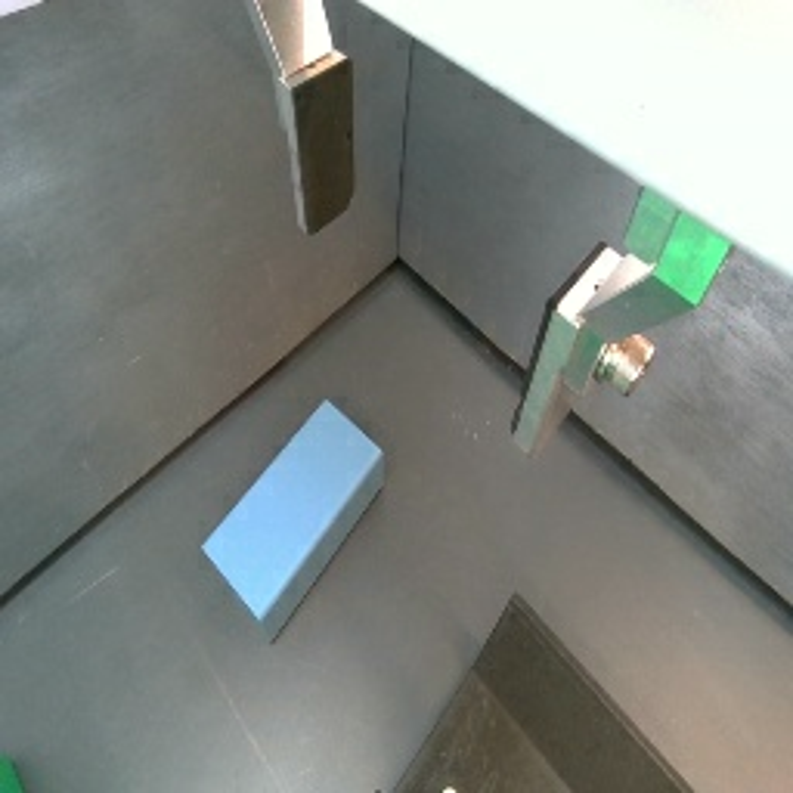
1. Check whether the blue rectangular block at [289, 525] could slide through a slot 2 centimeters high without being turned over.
No
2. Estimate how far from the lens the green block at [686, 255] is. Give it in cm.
8.8 centimeters
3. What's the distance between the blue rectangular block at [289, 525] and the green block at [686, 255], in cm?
22.6 centimeters
